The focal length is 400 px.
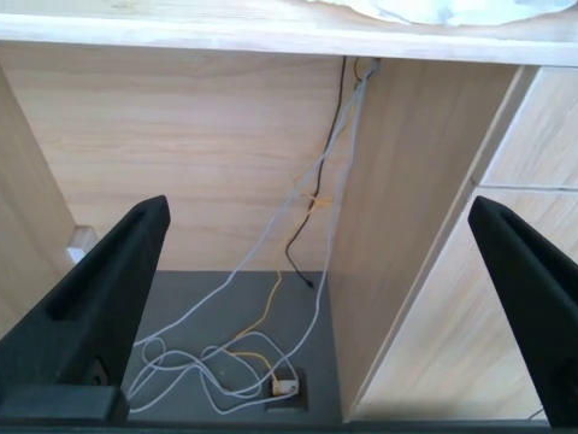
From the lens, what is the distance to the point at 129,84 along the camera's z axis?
830 millimetres

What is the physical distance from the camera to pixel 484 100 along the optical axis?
0.395m

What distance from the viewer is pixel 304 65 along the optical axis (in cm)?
80.5

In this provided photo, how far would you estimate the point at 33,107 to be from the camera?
2.832ft

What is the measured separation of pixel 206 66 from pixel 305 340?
74.4cm

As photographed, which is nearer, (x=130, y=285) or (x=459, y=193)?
(x=130, y=285)

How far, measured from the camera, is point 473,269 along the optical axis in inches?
19.56

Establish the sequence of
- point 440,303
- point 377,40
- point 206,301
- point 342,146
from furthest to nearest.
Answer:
point 206,301 → point 342,146 → point 440,303 → point 377,40

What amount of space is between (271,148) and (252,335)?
1.725 feet

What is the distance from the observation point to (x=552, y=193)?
15.75 inches

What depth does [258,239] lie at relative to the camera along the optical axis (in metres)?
1.161

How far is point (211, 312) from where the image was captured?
45.89 inches

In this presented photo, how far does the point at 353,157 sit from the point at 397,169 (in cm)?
28.9

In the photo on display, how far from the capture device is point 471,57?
293 mm

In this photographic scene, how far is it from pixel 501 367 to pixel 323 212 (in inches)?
21.50

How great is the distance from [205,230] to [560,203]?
2.929ft

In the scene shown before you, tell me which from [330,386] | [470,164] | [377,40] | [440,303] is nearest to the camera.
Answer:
[377,40]

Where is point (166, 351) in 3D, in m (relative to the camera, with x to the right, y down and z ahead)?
(-0.329, 0.364, 1.087)

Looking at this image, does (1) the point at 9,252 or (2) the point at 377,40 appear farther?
(1) the point at 9,252

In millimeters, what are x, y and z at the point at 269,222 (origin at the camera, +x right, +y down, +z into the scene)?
(-54, 17, 1116)

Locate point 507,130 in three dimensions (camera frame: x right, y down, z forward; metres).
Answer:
(0.194, -0.076, 0.357)

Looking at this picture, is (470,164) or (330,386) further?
(330,386)

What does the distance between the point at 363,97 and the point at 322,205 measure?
13.00 inches
